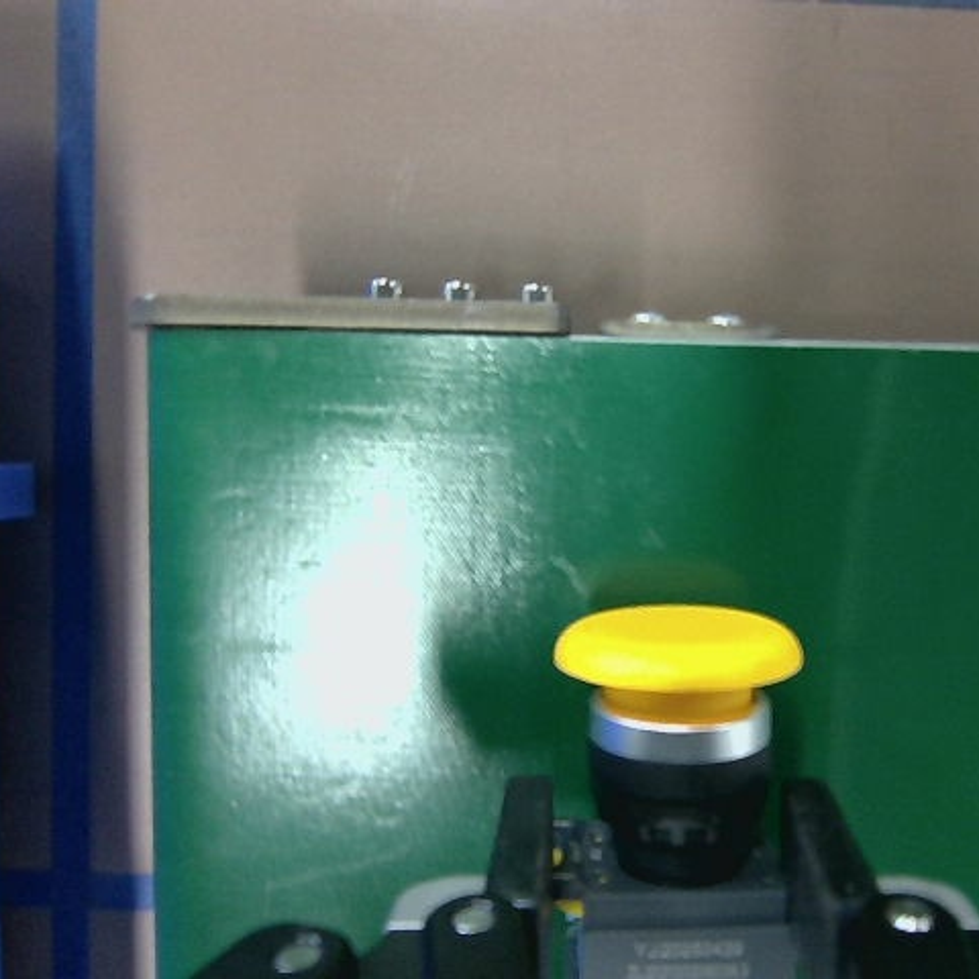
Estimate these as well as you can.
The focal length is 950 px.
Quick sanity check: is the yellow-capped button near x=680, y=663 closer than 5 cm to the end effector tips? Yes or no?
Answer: Yes.
